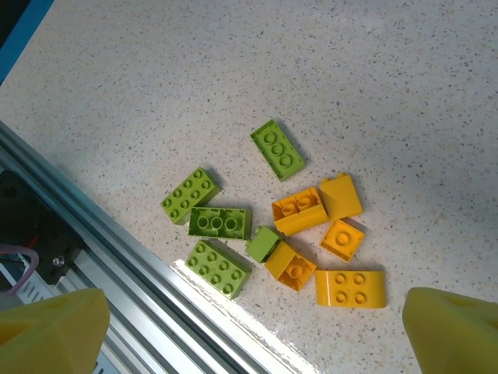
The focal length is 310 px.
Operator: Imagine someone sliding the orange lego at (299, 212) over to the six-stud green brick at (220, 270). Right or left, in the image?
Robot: Left.
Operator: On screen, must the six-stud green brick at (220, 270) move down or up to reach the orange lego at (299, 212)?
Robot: Up.
